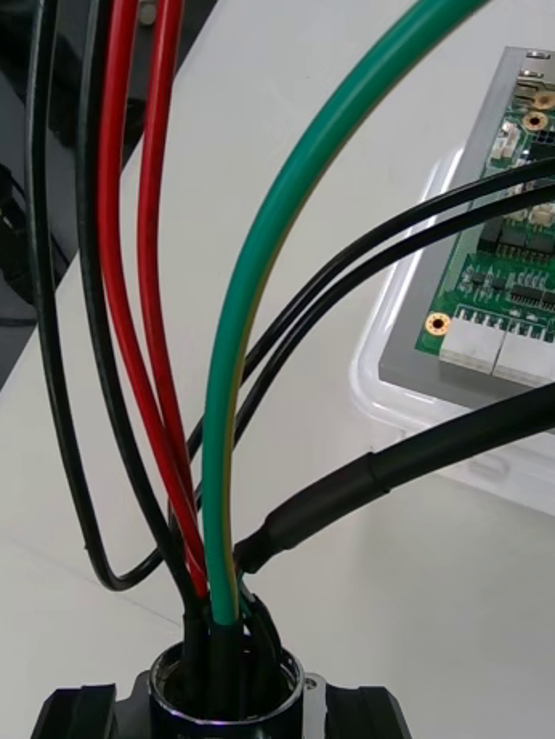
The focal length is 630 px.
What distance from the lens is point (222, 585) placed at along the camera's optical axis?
0.314 feet

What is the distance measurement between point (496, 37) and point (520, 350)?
0.365m

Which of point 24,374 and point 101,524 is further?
point 24,374

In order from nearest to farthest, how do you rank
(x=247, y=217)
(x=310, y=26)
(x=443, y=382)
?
(x=443, y=382), (x=247, y=217), (x=310, y=26)

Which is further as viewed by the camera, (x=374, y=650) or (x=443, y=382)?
(x=374, y=650)

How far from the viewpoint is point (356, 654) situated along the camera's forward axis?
0.326m

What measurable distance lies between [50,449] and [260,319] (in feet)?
0.542

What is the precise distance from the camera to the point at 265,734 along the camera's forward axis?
0.090 meters

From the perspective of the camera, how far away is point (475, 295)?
0.754 ft

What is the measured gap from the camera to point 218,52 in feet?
1.732

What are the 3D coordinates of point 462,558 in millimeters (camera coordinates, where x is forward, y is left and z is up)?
(337, -99, -102)

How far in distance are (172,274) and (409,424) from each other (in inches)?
9.45

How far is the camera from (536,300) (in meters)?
0.224

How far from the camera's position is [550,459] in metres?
0.241

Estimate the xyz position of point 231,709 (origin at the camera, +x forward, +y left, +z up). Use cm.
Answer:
(9.4, 0.7, -5.4)

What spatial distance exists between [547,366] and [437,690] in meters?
0.194

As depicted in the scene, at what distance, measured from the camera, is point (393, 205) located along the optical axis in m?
0.440

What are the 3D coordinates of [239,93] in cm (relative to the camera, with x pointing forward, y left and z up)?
(50.5, 3.0, 21.3)

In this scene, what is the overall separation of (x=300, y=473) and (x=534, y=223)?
19.5cm

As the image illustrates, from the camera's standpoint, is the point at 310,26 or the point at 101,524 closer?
the point at 101,524

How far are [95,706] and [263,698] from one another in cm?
2.7

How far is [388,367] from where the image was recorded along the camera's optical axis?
229 millimetres

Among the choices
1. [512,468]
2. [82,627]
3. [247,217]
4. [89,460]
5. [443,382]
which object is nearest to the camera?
[443,382]
